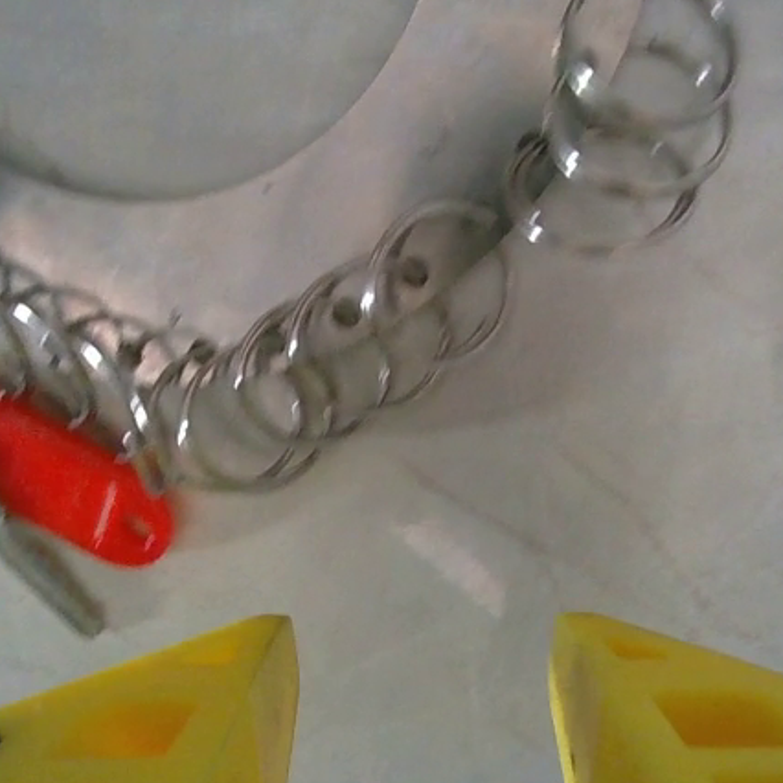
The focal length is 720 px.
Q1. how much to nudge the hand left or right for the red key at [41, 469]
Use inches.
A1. left 2.4 inches

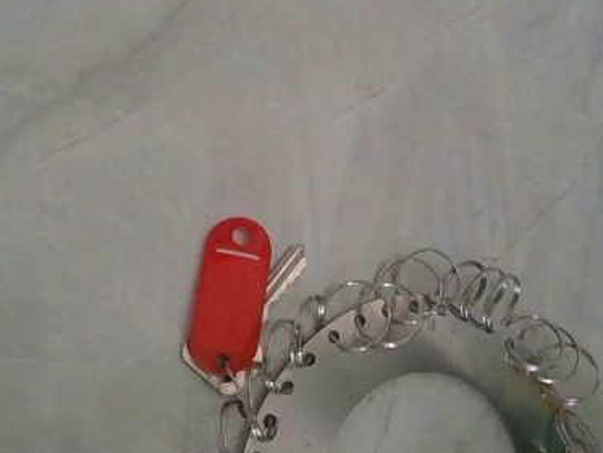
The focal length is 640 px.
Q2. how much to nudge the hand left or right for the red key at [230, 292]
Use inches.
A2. left 0.8 inches

